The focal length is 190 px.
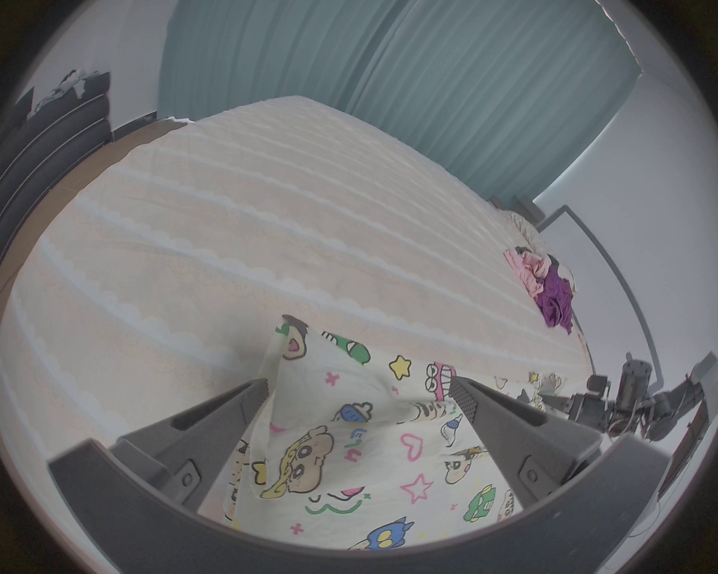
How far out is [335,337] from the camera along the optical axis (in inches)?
6.21

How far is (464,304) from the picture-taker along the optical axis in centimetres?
28.1

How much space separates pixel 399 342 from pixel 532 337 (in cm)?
41.7

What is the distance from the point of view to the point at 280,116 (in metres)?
0.426

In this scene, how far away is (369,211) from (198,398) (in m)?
0.311

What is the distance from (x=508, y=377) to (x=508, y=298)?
22.0cm

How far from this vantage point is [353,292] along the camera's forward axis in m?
0.200

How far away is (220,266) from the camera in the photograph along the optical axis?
0.490 ft

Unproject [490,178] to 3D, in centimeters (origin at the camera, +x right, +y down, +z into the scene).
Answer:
(109.1, -89.8, 127.6)

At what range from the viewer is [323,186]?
0.944 feet

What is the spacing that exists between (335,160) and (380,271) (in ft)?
0.968

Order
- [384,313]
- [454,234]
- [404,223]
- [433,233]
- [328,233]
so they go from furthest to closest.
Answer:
[454,234] → [433,233] → [404,223] → [328,233] → [384,313]

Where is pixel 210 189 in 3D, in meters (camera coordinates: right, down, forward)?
(-0.182, -0.121, 0.188)

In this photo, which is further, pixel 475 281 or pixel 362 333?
pixel 475 281

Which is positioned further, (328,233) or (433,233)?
(433,233)

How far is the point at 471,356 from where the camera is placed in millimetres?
227

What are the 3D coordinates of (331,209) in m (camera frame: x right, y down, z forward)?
(-0.036, -0.109, 0.261)

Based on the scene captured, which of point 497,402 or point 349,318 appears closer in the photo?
point 497,402

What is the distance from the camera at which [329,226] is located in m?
0.239

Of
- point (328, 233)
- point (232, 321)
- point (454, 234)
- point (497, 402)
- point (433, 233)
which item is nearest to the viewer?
point (497, 402)

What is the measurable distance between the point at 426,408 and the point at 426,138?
61.34 inches

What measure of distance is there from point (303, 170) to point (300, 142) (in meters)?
0.142

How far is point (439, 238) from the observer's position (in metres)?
0.369
